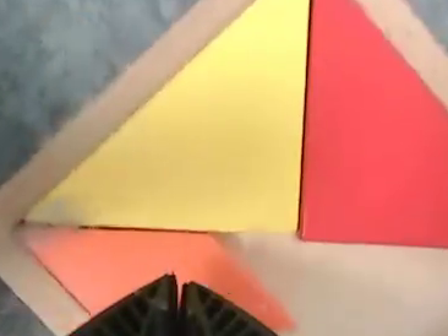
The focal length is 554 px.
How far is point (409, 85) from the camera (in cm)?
14.0
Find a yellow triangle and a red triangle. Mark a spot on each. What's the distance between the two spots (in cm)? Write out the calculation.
Yellow triangle: at (208, 151), depth ≈ 14.0 cm
Red triangle: at (379, 146), depth ≈ 14.1 cm
Difference across the image ≈ 4.3 cm
Depth difference = 14.1 - 14.0 = 0.1 cm
Distance = √(difference across the image² + depth difference²) = √(4.3² + 0.1²) = 4.3 cm
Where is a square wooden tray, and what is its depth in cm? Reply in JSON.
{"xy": [420, 47], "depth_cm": 14.0}
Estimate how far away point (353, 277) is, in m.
0.150
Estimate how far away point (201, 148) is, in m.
0.140
